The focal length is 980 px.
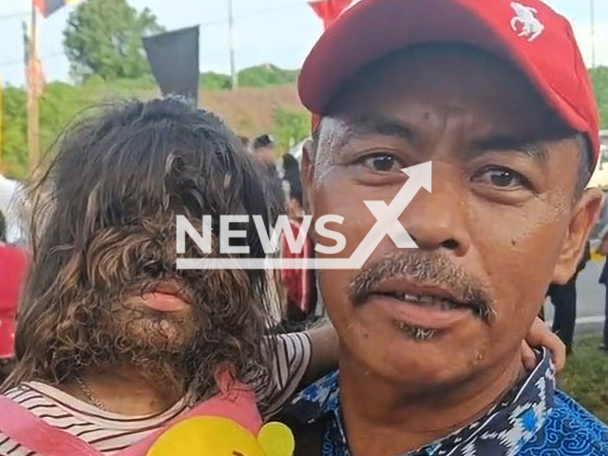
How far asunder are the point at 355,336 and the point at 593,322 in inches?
339

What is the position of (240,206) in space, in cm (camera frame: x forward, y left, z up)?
(157, 10, 3)

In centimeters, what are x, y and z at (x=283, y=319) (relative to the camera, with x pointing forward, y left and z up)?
(197, 4, -18)

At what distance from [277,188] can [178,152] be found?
11.8 inches

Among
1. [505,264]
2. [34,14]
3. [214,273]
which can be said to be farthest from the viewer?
[34,14]

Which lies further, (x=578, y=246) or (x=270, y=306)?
(x=270, y=306)

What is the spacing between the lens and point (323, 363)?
1683 mm

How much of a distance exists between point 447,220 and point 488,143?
0.37ft

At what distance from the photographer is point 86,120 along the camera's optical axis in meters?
1.64

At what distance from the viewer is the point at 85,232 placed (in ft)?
4.87

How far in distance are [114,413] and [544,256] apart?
0.66 metres

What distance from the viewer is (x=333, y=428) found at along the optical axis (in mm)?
1351

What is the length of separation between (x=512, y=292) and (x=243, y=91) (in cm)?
3245

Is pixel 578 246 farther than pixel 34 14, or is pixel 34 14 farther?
pixel 34 14

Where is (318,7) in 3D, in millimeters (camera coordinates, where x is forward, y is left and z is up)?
(9992, -150, 2248)

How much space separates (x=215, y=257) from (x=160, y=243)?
9cm

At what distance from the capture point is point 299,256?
4523 millimetres

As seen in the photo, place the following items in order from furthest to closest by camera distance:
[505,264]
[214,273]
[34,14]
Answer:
[34,14], [214,273], [505,264]

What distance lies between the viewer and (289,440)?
1.33 metres

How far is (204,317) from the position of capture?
4.77 feet

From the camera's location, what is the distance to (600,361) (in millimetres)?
7410

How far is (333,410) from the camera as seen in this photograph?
1.36m
